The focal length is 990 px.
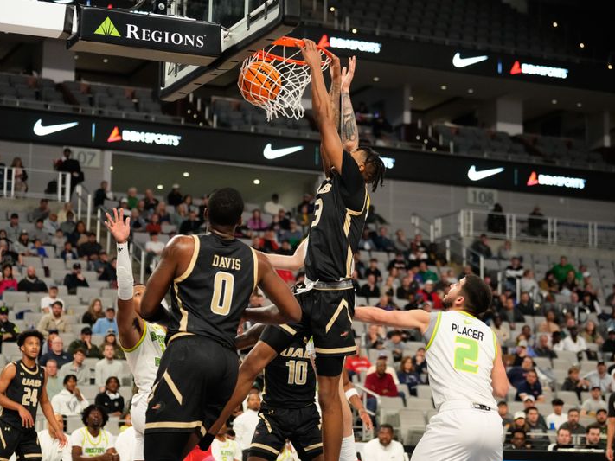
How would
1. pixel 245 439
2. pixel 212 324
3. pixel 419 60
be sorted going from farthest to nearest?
pixel 419 60 → pixel 245 439 → pixel 212 324

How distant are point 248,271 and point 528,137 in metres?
28.9

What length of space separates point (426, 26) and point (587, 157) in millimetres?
7223

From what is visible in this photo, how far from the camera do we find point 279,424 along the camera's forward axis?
7619 mm

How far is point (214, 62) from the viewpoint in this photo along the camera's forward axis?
8.94m

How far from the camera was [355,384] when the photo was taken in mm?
16164

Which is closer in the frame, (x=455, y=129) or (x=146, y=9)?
(x=146, y=9)

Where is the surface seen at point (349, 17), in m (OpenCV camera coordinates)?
(1.30, -6.54, 30.44)

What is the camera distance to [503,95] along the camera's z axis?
34.0m

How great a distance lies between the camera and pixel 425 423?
1571cm

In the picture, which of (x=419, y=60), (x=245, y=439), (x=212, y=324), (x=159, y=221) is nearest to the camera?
(x=212, y=324)

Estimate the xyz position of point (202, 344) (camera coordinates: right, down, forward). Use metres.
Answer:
(-0.60, 0.65, 5.65)

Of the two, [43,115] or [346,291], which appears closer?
[346,291]

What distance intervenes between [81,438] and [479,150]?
21.9 m

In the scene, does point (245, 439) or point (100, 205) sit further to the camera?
point (100, 205)

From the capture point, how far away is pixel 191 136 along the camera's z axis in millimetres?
27971

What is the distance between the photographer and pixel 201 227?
2285 cm

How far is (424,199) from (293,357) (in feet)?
80.9

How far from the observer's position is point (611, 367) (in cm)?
1996

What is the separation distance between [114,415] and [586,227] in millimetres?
22053

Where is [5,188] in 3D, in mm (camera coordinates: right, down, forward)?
(-7192, -989, 23513)

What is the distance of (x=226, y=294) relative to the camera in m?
5.76

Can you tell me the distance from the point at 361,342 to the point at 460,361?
12190mm
